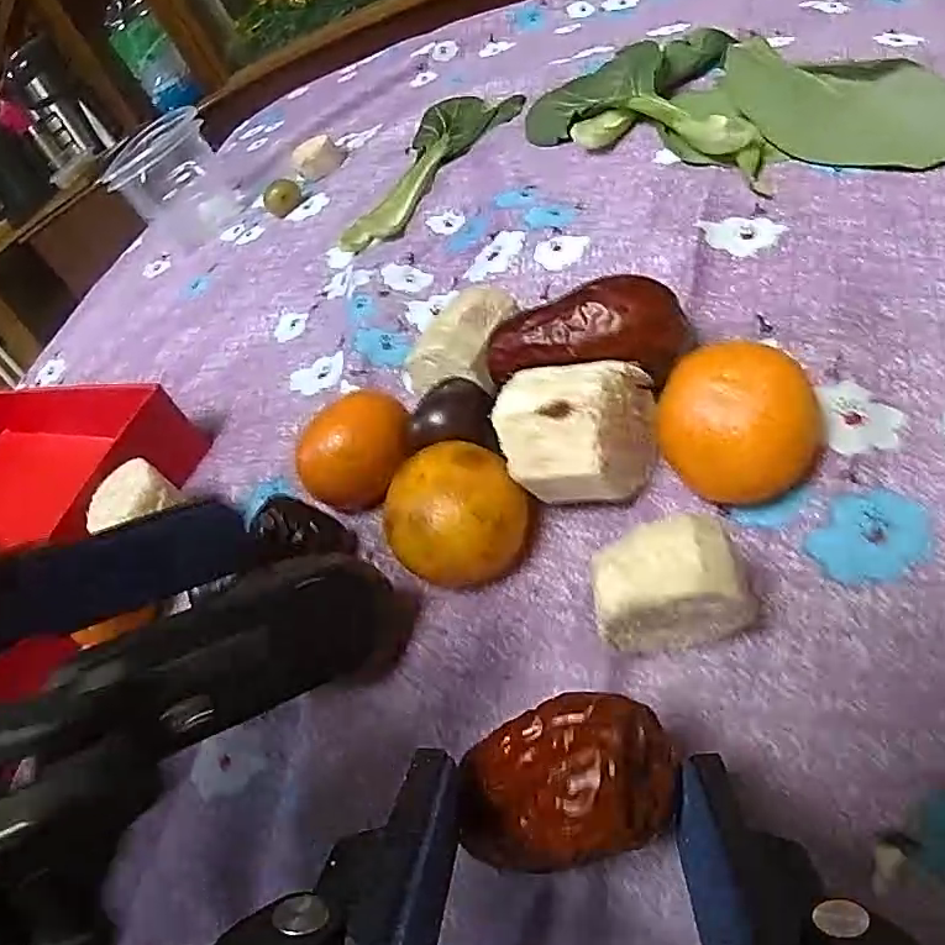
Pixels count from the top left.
### Is the tangerine @ [740, 428]'s width bigger than 70mm? Yes or no?
No.

### Which is nearer to us in this shot, the dark round fruit @ [451, 410] or the tangerine @ [740, 428]?
tangerine

### what is distance of the red tray to the camera
In mm, please. Roughly is fine. Leave out the unit.
328

### Distance from the red tray @ [19, 461] to the dark round fruit @ [451, 410]? In mm, please. Roughly is fine. Leave out the unit.
300

